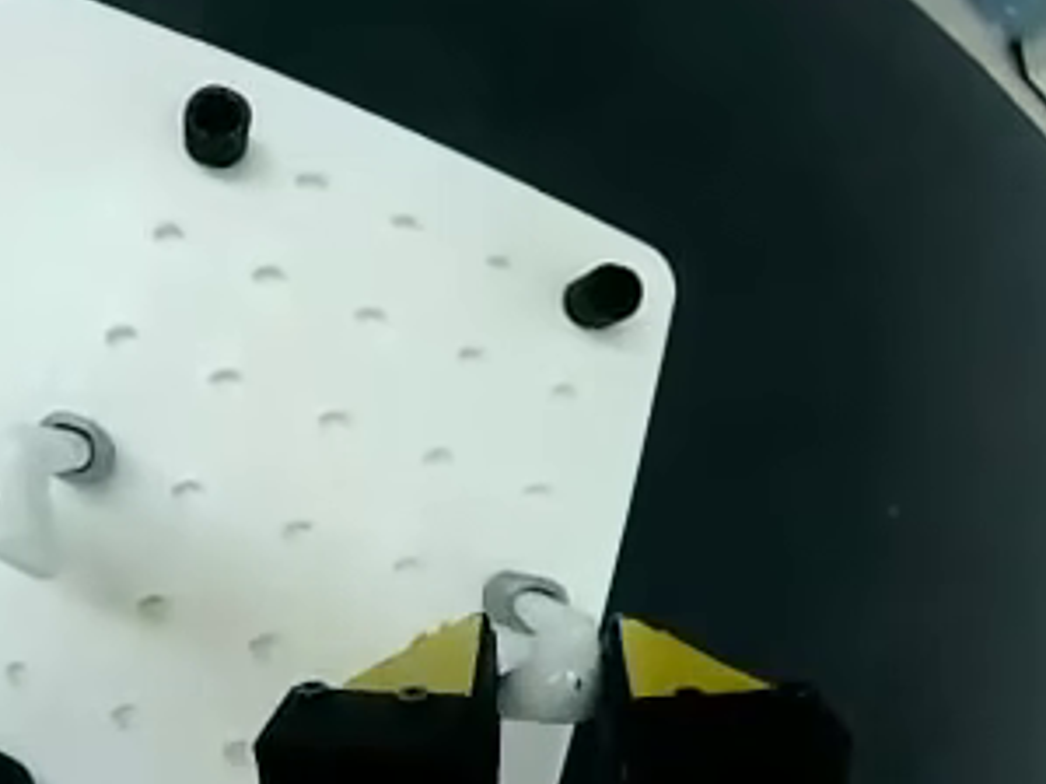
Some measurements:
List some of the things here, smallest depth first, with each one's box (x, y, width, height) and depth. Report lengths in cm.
1. black cylindrical knob: [185, 84, 67, 84], 11.6 cm
2. black cylindrical knob: [563, 262, 81, 67], 14.2 cm

